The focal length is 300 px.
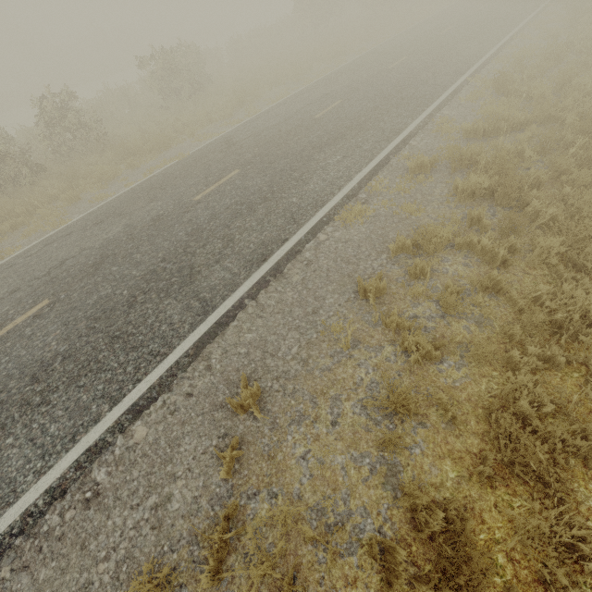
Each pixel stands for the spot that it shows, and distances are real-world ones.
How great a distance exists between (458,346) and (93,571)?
4970 mm

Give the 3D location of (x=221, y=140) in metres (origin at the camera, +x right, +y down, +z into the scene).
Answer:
(-2.87, -6.01, 11.42)

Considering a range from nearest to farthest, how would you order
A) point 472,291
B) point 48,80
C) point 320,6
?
point 472,291
point 320,6
point 48,80

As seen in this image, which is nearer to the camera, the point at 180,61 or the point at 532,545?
the point at 532,545

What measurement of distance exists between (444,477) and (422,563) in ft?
2.62

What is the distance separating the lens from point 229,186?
8.23m

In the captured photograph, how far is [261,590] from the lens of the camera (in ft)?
9.07

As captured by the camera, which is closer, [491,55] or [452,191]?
[452,191]

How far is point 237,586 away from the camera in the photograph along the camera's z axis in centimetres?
281

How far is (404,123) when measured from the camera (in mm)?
9062

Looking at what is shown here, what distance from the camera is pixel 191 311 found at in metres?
5.24

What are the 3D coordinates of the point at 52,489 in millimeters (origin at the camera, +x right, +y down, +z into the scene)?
(-3019, 2400, 3666)

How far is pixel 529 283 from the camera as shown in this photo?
4551 mm

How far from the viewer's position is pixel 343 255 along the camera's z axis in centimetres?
574

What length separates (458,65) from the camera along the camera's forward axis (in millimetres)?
11922

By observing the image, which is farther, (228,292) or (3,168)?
(3,168)

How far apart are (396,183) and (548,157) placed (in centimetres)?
325

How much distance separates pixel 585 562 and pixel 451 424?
1.37 meters

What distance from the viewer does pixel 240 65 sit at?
2256cm

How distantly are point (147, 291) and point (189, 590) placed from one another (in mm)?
4534

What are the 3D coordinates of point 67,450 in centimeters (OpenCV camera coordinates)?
(-302, 205, 392)

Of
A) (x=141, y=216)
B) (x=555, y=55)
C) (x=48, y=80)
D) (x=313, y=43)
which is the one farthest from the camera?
(x=48, y=80)
